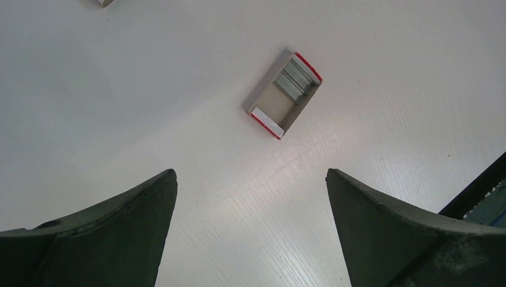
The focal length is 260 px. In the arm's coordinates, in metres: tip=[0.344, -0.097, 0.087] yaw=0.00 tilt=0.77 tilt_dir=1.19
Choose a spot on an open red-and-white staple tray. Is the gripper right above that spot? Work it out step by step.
Open red-and-white staple tray: pixel (284, 94)
Going straight down, the gripper lands at: (221, 150)
Offset right in the image ≈ 0.059 m
Offset up in the image ≈ 0.047 m
Image right, in the arm's axes = (cos(yaw), sin(yaw)) = (cos(0.00), sin(0.00)) = (1.000, 0.000)
Image up, in the arm's axes = (-sin(yaw), cos(yaw)) = (0.000, 1.000)
Move = offset right * image right + offset up * image up = 0.059 * (1.000, 0.000) + 0.047 * (0.000, 1.000) = (0.059, 0.047) m
Goal = tip + move = (0.344, -0.097) + (0.059, 0.047) = (0.403, -0.050) m
Distance to move = sqrt(0.059^2 + 0.047^2) = 0.075 m
Lined up (within 0.02 m)? 0.075 >= 0.02, so no
